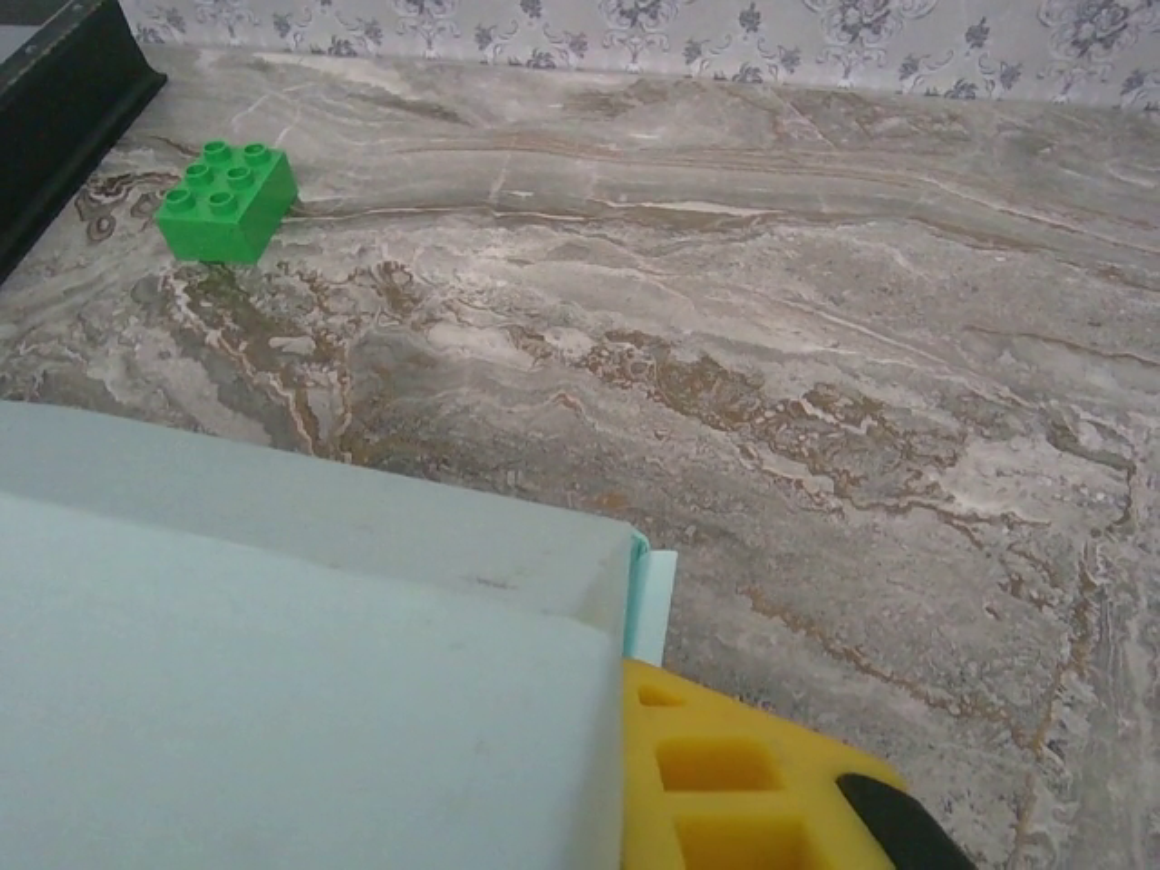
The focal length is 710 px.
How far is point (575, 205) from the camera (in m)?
0.290
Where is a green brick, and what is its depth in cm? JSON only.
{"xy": [220, 216], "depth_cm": 25.3}
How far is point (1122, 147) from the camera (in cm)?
32.2
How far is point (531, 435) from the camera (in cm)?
21.7
